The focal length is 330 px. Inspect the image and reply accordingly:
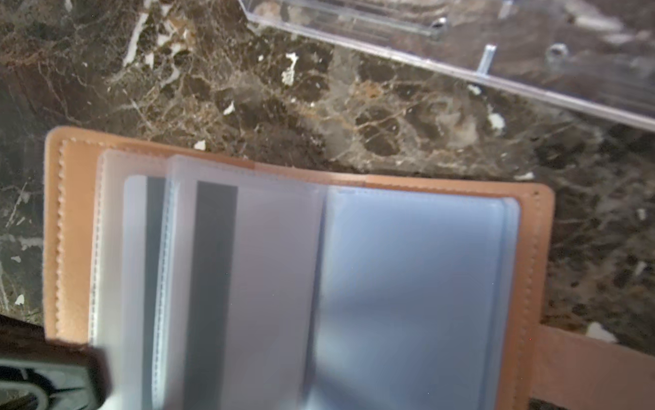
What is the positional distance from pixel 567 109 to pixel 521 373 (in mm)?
79

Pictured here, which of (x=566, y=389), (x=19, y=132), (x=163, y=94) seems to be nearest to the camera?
(x=566, y=389)

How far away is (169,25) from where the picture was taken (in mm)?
165

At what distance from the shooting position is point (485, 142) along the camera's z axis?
124 millimetres

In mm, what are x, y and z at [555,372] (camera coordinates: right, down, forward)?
(71, 50, 108)

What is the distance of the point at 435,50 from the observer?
131 mm

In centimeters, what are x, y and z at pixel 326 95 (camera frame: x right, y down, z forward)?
(-0.2, -4.0, 14.0)

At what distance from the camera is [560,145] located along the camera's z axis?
0.388 feet

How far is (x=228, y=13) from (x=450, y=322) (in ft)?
0.497

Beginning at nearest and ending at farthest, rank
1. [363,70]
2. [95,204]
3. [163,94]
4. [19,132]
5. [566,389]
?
1. [95,204]
2. [566,389]
3. [363,70]
4. [163,94]
5. [19,132]

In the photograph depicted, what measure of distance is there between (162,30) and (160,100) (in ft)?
0.105

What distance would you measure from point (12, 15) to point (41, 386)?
0.227 metres

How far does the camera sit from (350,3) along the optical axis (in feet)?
0.464

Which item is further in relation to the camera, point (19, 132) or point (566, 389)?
point (19, 132)

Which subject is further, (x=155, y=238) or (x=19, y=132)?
(x=19, y=132)

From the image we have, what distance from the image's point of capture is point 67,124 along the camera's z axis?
0.176 metres

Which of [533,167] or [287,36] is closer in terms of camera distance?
[533,167]

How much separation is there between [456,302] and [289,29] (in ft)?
0.393

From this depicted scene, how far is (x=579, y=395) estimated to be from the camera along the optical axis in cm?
10.6

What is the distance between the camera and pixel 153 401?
7.8cm

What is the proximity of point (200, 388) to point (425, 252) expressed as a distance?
0.272 feet

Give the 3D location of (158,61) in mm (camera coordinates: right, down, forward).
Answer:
(-84, -65, 164)

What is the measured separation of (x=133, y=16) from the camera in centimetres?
17.1
